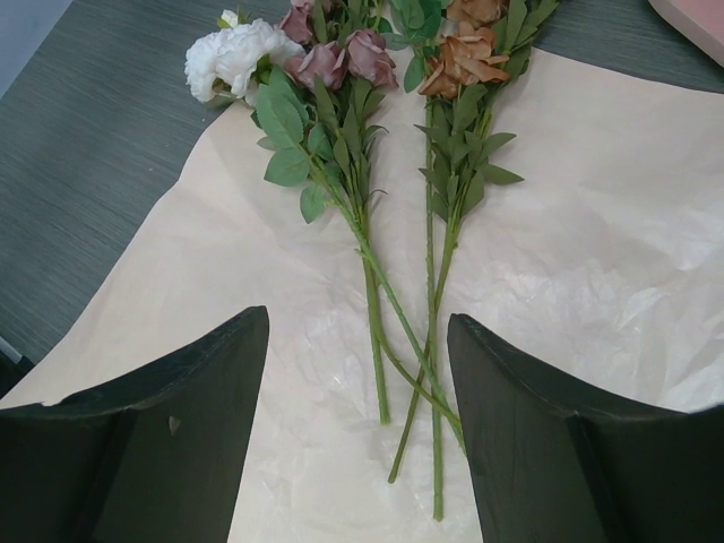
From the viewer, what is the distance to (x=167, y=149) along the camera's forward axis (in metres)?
0.445

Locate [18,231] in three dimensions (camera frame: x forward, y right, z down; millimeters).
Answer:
(467, -368, -42)

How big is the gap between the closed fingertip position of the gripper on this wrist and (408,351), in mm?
188

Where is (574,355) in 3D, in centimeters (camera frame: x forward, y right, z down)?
(29.8, 14.2, 5.7)

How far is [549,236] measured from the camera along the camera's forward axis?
324 mm

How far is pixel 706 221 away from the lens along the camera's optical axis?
284 mm

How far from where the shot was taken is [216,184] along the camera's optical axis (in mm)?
414

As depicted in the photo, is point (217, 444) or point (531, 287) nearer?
point (217, 444)

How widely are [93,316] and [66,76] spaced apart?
0.310m

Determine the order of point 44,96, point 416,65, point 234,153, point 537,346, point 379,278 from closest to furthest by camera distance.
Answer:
1. point 537,346
2. point 379,278
3. point 416,65
4. point 234,153
5. point 44,96

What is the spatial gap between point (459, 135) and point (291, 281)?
17.6 centimetres

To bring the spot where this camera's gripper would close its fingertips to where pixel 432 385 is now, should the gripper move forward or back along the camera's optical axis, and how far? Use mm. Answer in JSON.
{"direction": "forward", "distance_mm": 163}

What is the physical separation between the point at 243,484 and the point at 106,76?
0.466 meters

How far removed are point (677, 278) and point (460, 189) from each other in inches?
6.05

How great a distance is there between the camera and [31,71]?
537 mm

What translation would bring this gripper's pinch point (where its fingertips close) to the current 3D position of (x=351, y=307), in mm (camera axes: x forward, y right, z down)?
(201, -7, 10)

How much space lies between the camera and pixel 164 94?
0.468 meters

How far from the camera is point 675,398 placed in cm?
27.1

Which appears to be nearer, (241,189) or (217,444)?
(217,444)

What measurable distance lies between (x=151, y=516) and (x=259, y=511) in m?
0.283

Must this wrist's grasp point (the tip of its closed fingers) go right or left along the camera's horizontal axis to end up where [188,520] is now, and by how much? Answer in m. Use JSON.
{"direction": "left", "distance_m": 0.032}

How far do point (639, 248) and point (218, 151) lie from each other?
1.192 ft

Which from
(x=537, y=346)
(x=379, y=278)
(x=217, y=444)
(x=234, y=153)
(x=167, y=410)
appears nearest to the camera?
(x=167, y=410)

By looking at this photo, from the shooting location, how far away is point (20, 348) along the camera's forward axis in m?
0.423

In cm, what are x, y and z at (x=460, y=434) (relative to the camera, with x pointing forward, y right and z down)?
(29.9, 6.6, 11.1)

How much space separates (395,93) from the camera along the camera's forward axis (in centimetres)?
39.3

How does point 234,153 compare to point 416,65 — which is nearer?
point 416,65
